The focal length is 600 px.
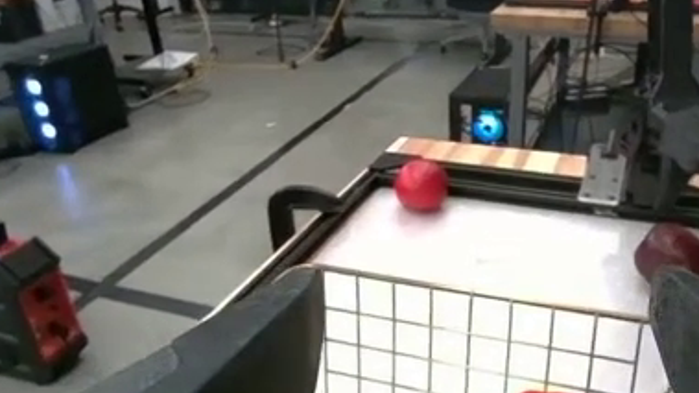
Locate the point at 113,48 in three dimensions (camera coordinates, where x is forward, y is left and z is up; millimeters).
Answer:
(4574, 1682, 1070)

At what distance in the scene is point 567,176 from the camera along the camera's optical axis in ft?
2.613

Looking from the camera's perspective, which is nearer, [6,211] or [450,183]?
[450,183]

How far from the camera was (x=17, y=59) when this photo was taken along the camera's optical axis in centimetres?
316.4

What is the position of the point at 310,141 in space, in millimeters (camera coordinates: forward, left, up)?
(3194, 190, 291)

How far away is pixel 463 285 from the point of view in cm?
62.8

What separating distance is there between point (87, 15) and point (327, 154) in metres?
1.678

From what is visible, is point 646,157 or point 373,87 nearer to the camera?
point 646,157

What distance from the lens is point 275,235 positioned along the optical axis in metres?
0.787

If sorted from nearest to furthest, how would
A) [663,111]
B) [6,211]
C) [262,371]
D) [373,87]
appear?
1. [262,371]
2. [663,111]
3. [6,211]
4. [373,87]

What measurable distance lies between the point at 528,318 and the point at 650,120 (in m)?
0.262

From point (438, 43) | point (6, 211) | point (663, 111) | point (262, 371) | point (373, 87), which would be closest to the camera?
point (262, 371)

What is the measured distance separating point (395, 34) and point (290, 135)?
2.077m

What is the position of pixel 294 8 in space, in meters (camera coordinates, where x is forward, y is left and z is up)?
(5.004, 0.435, 1.547)

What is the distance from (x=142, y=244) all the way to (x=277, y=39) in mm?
2910

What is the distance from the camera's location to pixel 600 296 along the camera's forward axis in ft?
1.931

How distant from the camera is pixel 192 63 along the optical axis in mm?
4112

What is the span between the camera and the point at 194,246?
7.752 feet

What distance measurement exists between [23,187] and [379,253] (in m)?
2.731

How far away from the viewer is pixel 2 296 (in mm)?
1665

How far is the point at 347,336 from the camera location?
1.904 feet

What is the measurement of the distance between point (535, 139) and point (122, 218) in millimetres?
1736

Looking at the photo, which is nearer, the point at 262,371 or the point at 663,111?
the point at 262,371
